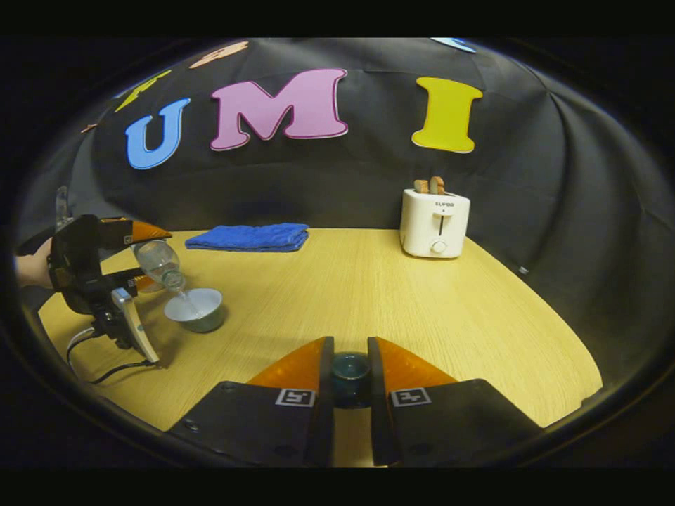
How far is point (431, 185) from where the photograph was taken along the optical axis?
47.1 centimetres

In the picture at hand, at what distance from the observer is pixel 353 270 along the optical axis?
421 mm

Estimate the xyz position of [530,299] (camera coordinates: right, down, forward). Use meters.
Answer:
(0.328, 0.089, 0.271)

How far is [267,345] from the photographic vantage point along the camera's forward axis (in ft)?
0.760

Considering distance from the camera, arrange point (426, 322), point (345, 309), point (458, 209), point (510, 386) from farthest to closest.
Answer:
1. point (458, 209)
2. point (345, 309)
3. point (426, 322)
4. point (510, 386)

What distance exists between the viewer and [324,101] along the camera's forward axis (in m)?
0.450

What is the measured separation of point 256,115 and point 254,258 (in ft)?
1.428

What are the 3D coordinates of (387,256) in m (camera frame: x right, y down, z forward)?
(0.108, 0.009, 0.476)

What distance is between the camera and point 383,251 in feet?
1.636

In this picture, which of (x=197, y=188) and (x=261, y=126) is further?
(x=197, y=188)

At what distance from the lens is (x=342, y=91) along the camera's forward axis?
1.416 ft

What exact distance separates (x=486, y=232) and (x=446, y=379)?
2.236 ft

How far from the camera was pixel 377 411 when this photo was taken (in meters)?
0.063

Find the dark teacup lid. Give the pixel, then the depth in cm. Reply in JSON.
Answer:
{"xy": [349, 372], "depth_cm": 10.3}

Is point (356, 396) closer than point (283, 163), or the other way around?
point (356, 396)

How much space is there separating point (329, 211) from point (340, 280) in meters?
0.309

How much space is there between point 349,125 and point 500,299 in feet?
1.790

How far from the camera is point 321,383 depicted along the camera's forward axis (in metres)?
0.083
